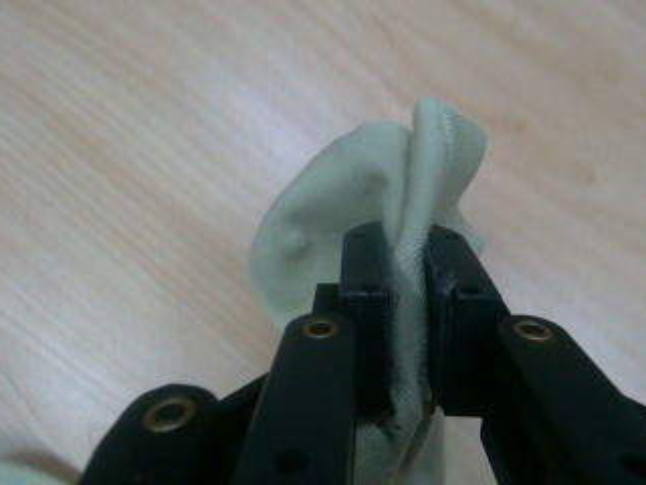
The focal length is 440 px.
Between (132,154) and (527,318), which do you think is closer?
(527,318)

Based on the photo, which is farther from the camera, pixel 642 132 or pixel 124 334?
pixel 642 132

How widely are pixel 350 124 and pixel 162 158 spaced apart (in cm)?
8.8

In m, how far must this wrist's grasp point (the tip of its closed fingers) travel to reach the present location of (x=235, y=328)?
0.092

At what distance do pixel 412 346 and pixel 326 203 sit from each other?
0.051 metres

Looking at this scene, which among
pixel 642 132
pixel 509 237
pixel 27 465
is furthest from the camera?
pixel 642 132

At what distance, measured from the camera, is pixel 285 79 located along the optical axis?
0.720ft

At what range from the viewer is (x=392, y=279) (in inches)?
3.60

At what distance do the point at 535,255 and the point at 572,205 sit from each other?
0.114 ft

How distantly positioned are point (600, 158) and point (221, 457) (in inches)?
9.08

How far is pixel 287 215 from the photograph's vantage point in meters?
0.125

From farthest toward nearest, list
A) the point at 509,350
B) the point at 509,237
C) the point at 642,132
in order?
the point at 642,132 → the point at 509,237 → the point at 509,350

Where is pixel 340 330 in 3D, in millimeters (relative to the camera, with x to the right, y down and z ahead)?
(3, 14, 72)

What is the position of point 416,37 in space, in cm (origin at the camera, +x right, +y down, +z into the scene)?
(5.1, -11.0, 23.2)

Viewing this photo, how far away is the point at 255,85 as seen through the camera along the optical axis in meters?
0.218

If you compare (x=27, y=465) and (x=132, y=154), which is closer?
(x=27, y=465)

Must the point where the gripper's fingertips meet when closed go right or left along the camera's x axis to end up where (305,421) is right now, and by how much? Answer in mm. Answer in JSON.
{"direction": "left", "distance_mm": 20}

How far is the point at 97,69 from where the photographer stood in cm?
21.7

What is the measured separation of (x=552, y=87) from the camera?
226 millimetres

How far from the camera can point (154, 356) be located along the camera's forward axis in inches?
6.99

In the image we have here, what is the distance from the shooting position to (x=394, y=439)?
0.277 ft

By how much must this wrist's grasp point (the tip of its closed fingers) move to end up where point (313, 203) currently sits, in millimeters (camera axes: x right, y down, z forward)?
(-20, -17, 12)

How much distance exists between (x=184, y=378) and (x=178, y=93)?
0.131 m

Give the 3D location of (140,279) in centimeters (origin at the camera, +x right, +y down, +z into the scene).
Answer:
(-7.5, 1.5, 18.7)

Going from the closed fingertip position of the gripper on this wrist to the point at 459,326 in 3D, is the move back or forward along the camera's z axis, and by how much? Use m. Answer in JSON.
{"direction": "back", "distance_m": 0.036}

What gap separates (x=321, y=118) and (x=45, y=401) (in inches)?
6.44

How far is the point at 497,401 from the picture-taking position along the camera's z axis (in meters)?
0.070
